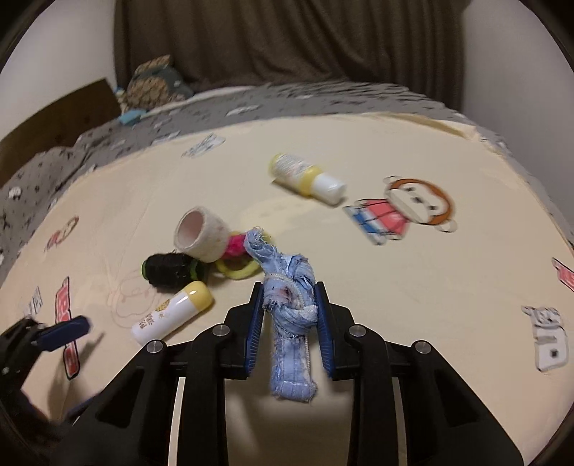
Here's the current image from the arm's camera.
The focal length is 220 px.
| the surface at (301, 424) z-depth (cm) | 8.4 |
| the surface at (405, 271) z-depth (cm) | 14.2 |
| the surface at (453, 283) z-depth (cm) | 12.5 |
